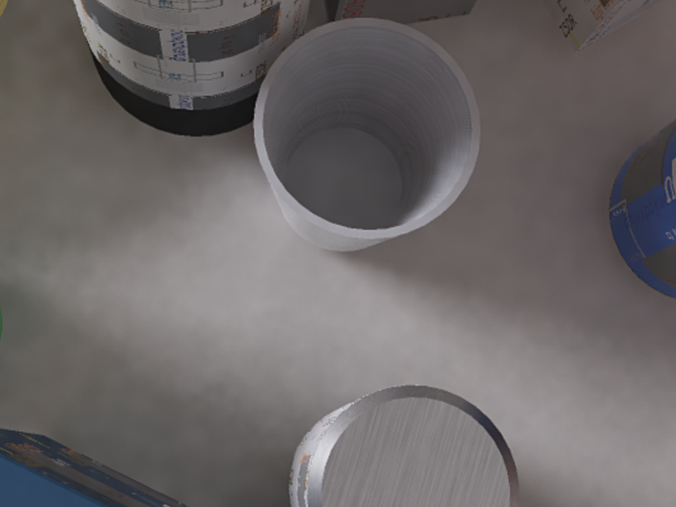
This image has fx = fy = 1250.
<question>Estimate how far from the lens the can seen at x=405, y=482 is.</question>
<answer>381 mm</answer>
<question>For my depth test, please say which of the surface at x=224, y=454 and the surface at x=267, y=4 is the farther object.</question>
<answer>the surface at x=224, y=454</answer>
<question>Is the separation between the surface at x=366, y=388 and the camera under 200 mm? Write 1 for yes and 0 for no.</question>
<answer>0</answer>
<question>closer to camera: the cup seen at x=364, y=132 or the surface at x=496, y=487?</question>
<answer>the surface at x=496, y=487</answer>
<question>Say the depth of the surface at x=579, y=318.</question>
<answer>519 mm</answer>
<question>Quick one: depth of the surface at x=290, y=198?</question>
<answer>420 mm</answer>
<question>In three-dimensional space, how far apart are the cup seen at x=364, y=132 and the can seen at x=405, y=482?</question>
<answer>184 mm</answer>
